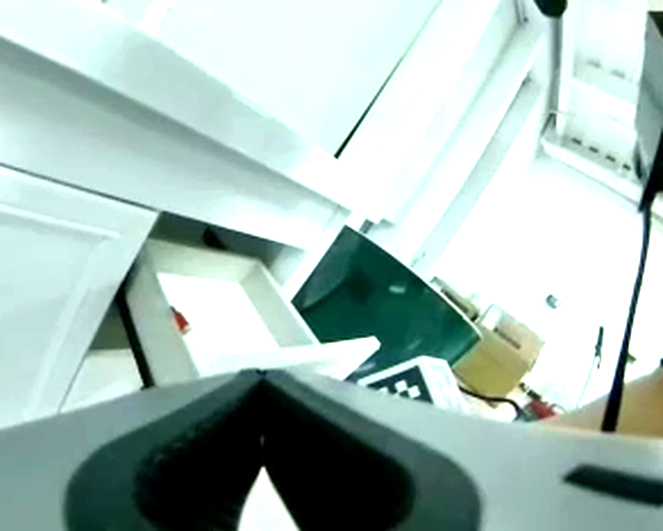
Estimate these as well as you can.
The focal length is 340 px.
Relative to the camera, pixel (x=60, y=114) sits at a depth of 7.4 inches.
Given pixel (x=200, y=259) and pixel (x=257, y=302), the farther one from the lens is pixel (x=257, y=302).
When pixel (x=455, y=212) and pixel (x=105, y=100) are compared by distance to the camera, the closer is pixel (x=105, y=100).
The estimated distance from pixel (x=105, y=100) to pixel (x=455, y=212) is 121.7 inches.
